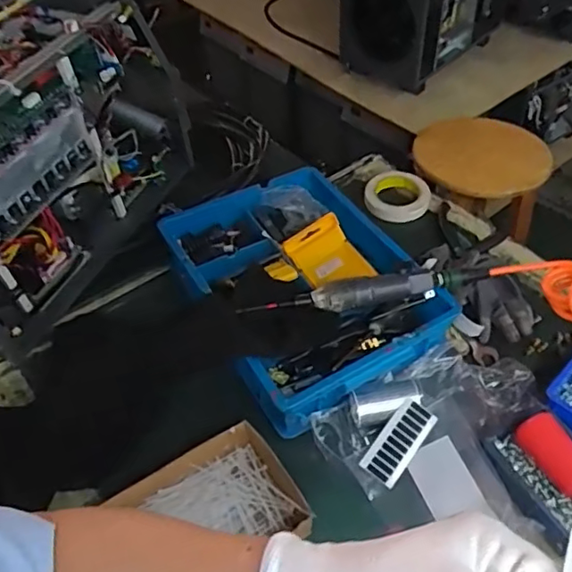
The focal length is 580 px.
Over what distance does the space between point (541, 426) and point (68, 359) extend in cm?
60.6

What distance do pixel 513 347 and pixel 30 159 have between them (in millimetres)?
697

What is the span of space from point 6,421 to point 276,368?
0.35m

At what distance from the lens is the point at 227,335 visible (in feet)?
2.42

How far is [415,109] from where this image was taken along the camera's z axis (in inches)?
65.16

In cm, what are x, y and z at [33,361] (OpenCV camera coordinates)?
(-34.9, 10.5, 81.3)

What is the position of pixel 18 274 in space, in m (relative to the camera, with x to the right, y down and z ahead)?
(-0.364, -0.016, 0.803)

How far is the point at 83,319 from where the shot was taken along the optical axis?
830 mm

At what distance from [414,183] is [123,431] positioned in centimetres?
63.7

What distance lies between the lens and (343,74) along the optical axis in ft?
5.82

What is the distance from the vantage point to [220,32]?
2.24 metres

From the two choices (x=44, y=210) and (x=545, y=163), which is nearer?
(x=44, y=210)

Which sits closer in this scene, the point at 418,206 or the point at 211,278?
the point at 211,278

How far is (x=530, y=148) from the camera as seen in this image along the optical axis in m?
1.16

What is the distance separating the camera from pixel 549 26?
1929mm

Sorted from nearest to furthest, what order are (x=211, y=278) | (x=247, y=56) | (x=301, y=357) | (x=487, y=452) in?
1. (x=487, y=452)
2. (x=301, y=357)
3. (x=211, y=278)
4. (x=247, y=56)

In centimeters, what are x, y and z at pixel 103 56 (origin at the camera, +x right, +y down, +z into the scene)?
(-25.8, -32.5, 83.5)

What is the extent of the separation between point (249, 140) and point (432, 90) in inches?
30.55

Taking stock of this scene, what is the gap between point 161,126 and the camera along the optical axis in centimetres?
95.4

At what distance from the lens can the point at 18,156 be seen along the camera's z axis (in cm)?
74.9

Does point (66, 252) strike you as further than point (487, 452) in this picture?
Yes

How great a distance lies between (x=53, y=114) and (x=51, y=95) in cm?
2.4

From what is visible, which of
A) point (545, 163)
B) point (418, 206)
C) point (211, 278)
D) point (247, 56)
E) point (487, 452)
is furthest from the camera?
point (247, 56)
